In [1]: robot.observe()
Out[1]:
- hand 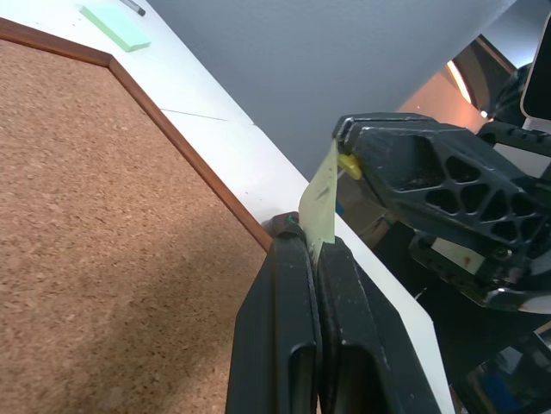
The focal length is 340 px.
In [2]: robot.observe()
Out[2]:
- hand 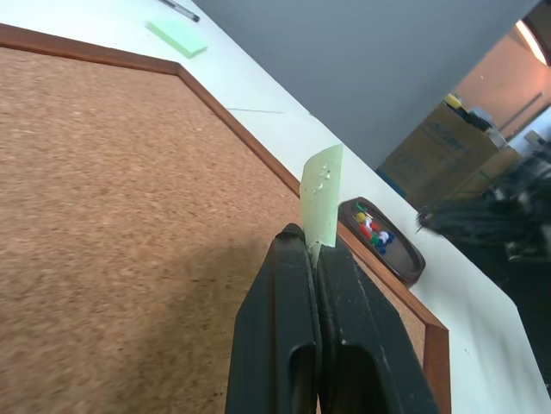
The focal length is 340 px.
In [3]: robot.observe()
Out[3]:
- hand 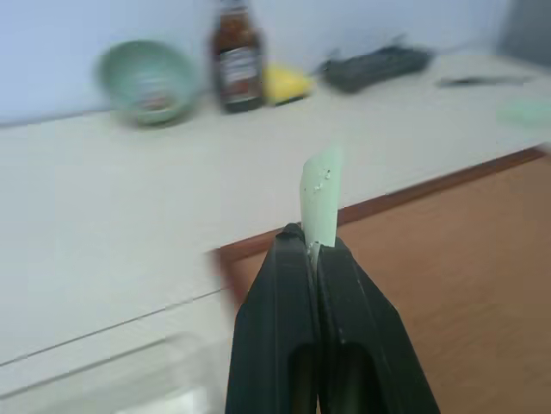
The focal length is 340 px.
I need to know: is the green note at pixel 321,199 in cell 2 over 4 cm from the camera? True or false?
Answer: true
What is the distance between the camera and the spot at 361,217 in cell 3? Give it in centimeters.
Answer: 32.1 cm
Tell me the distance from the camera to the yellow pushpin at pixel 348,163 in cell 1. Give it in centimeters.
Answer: 7.9 cm
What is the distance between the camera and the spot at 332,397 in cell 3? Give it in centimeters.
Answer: 6.2 cm
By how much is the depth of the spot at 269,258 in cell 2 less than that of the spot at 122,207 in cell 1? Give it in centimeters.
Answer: 8.4 cm
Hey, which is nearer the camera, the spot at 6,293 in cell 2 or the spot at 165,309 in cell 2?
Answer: the spot at 6,293 in cell 2
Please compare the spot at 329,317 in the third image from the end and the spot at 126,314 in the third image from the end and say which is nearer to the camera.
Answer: the spot at 329,317 in the third image from the end
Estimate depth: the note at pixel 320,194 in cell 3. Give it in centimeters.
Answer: 9.1 cm
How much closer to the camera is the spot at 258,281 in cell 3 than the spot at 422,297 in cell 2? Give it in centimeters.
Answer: 21.1 cm
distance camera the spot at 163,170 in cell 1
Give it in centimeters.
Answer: 21.2 cm
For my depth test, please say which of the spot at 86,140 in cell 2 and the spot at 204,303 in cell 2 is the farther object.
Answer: the spot at 86,140 in cell 2
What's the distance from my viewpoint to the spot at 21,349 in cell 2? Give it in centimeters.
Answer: 8.1 cm
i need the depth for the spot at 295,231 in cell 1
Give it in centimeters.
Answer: 9.0 cm
